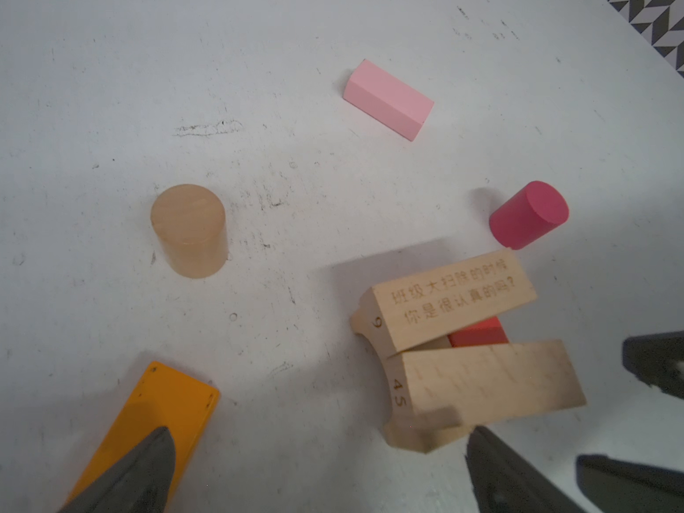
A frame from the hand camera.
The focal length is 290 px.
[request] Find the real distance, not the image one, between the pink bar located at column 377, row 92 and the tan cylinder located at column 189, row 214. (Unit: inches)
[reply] 6.5 inches
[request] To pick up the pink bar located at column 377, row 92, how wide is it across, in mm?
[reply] 32 millimeters
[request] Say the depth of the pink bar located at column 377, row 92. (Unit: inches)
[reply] 8.3 inches
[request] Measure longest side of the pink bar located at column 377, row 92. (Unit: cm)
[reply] 6.0 centimeters
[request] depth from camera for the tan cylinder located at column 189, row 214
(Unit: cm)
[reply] 12.2 centimeters
